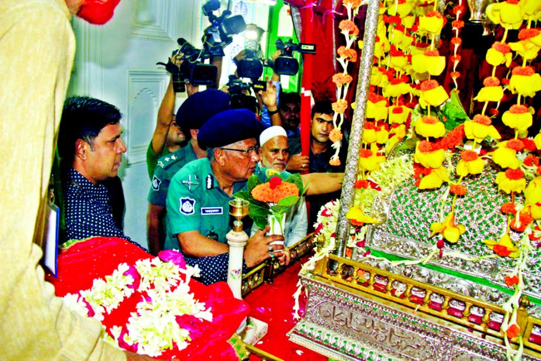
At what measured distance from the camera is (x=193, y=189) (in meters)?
3.02

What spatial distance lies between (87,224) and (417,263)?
69.2 inches

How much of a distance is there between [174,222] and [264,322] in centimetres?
90

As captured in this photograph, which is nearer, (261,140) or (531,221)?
(531,221)

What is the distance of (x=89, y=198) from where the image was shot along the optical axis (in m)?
2.36

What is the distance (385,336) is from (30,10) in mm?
2042

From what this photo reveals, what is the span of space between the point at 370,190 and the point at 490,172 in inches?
27.1

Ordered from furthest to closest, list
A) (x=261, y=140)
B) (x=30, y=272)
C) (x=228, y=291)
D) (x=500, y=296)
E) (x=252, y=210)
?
(x=261, y=140) → (x=252, y=210) → (x=500, y=296) → (x=228, y=291) → (x=30, y=272)

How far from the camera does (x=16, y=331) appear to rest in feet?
2.87

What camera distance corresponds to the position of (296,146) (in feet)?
12.1

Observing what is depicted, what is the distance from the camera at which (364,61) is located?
2178 millimetres

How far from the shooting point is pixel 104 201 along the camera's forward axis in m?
2.45

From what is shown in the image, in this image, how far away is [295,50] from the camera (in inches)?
137

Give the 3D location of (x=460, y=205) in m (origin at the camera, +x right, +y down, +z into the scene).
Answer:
(1.07, 0.14, 2.55)

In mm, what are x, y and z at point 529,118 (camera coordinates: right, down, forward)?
(1204, -287, 2117)

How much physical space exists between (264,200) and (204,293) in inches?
42.1

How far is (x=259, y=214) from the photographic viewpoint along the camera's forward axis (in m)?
2.92

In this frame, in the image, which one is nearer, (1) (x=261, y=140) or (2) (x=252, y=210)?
(2) (x=252, y=210)

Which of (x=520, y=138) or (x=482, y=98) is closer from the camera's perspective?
(x=482, y=98)

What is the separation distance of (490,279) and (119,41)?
2313 millimetres

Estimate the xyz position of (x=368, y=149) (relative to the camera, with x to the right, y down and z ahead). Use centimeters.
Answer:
(61, -19, 283)

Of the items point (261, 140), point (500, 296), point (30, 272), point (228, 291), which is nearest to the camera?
point (30, 272)

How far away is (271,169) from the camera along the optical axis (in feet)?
11.7
